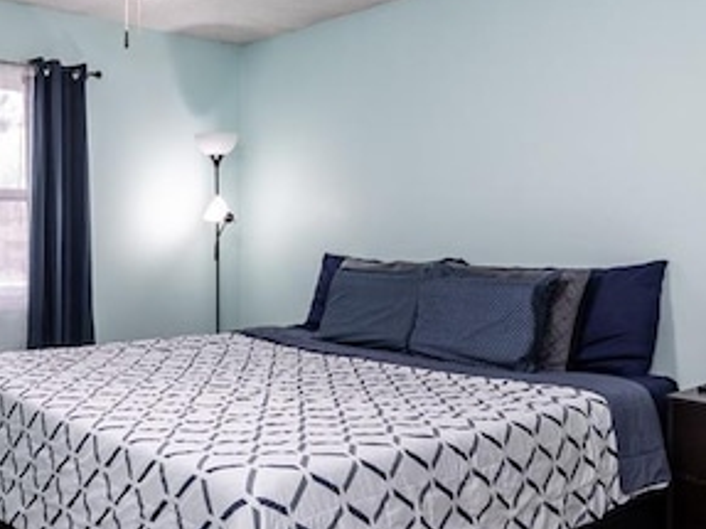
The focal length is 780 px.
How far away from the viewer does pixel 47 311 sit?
387 cm

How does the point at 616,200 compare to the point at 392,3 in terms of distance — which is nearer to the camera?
the point at 616,200

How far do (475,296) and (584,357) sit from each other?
0.45 m

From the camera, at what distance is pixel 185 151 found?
4.68 m

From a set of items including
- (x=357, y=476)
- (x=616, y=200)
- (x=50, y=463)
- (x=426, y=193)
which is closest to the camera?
(x=357, y=476)

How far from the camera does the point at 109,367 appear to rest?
275cm

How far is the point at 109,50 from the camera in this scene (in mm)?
4270

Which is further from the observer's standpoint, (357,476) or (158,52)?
(158,52)

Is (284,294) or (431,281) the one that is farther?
(284,294)

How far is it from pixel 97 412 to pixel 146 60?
9.48 ft

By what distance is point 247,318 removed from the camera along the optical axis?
5.04m

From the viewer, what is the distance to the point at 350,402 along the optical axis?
2.37 metres

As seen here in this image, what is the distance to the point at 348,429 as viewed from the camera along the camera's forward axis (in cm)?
201

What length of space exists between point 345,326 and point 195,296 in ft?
4.99

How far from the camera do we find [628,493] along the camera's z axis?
2.64 m

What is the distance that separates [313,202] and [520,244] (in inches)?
51.5

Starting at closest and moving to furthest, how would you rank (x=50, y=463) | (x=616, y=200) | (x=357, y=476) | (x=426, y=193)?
(x=357, y=476), (x=50, y=463), (x=616, y=200), (x=426, y=193)

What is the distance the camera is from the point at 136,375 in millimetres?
2649

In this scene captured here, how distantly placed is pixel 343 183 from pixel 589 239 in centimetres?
141

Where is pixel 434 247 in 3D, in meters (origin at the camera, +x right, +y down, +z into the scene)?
(0.37, -0.08, 4.07)

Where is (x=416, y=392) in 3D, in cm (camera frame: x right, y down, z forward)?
(19, 41, 255)

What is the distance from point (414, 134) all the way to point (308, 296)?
1.13m

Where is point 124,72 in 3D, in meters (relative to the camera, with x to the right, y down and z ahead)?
(-1.30, -1.09, 4.34)
